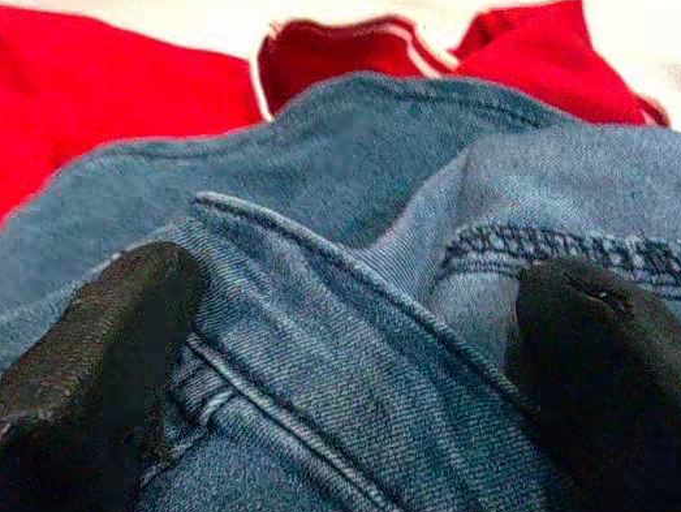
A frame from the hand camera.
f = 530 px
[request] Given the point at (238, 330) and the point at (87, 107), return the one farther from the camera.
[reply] the point at (87, 107)
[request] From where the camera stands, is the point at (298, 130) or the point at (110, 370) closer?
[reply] the point at (110, 370)
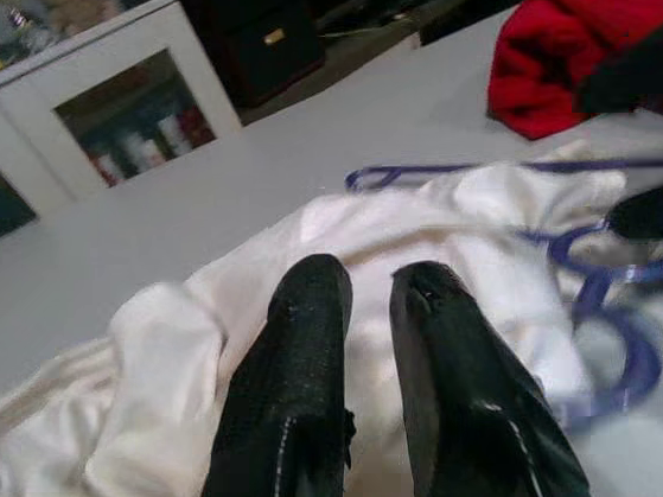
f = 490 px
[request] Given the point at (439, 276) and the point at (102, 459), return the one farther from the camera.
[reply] the point at (102, 459)
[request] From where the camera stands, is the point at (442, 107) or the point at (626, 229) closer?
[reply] the point at (626, 229)
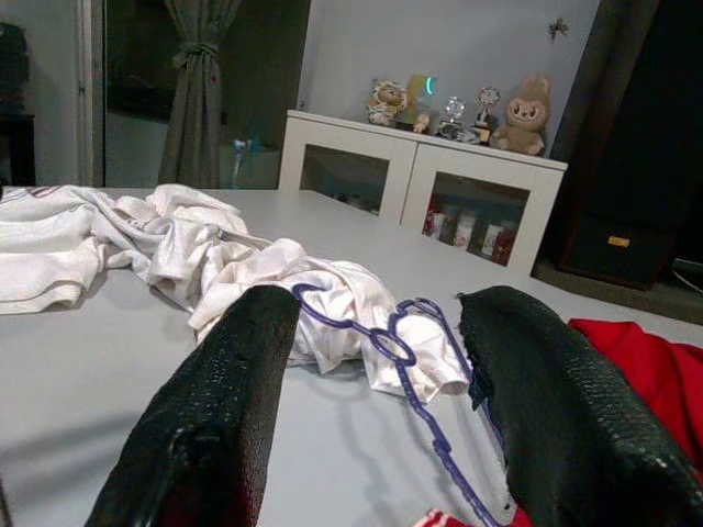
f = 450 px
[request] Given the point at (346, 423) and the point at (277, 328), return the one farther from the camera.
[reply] the point at (346, 423)
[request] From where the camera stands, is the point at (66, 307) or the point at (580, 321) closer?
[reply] the point at (66, 307)
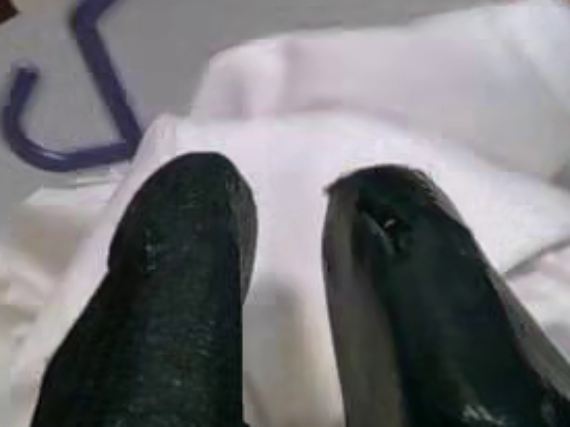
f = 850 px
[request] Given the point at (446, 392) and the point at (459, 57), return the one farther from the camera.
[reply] the point at (459, 57)
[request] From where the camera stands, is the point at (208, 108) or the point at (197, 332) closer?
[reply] the point at (197, 332)
